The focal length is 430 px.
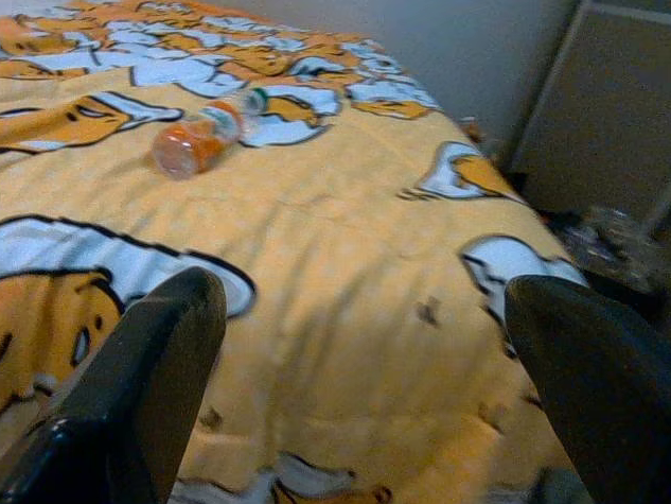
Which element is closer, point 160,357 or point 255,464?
point 160,357

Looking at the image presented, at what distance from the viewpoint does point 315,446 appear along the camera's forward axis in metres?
0.41

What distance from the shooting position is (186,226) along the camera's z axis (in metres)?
0.36

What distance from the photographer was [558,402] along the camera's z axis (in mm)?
84

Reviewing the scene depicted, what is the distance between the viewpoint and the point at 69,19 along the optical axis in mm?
909

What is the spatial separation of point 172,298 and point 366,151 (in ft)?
1.53

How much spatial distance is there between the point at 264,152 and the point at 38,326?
10.64 inches

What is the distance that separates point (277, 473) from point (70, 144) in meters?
0.38

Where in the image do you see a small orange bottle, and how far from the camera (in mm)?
(195, 142), 429 mm

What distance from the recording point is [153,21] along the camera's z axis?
3.310 feet

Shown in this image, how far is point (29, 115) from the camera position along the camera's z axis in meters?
0.44

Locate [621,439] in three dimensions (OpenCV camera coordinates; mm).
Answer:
(45, 30, 67)

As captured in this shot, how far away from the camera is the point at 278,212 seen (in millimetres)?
396

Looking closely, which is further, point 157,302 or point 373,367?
point 373,367

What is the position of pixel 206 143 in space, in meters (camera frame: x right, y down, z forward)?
(-0.134, -0.112, 0.437)

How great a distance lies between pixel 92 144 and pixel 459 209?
383 mm

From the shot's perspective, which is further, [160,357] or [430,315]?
[430,315]

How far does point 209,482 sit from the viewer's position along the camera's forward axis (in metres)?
0.38
